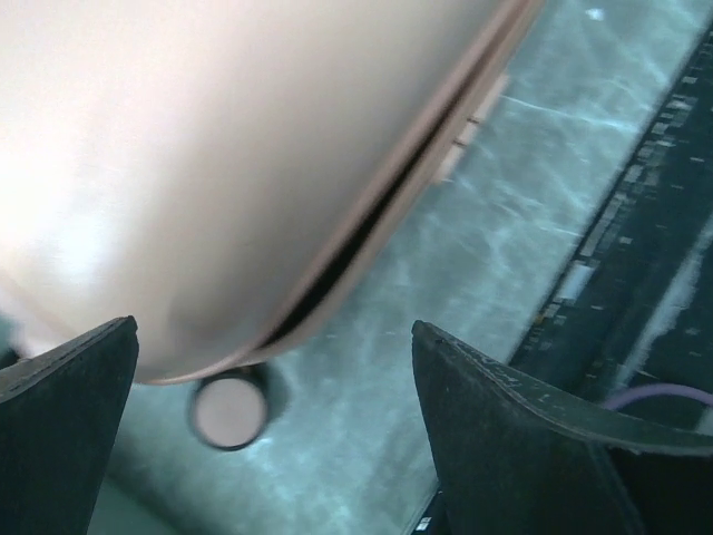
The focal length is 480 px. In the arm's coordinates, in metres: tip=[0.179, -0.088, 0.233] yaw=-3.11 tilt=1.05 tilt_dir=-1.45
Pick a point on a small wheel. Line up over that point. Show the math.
Small wheel: at (228, 412)
Spot straight below the gripper: (331, 337)
Offset right in the picture ≈ -0.066 m
Offset up in the picture ≈ -0.051 m
Picture right, in the arm's axes = (cos(yaw), sin(yaw)) = (cos(-3.11), sin(-3.11)) = (-1.000, -0.032)
Picture up, in the arm's axes = (-sin(yaw), cos(yaw)) = (0.032, -1.000)
Move = offset right × picture right + offset up × picture up = -0.066 × (-1.000, -0.032) + (-0.051) × (0.032, -1.000) = (0.064, 0.053) m
Target = tip + move = (0.179, -0.088) + (0.064, 0.053) = (0.243, -0.035) m
Length of the move = √(0.064² + 0.053²) = 0.083 m
Lined up already (within 0.02 m)? 0.083 ≥ 0.02, so no
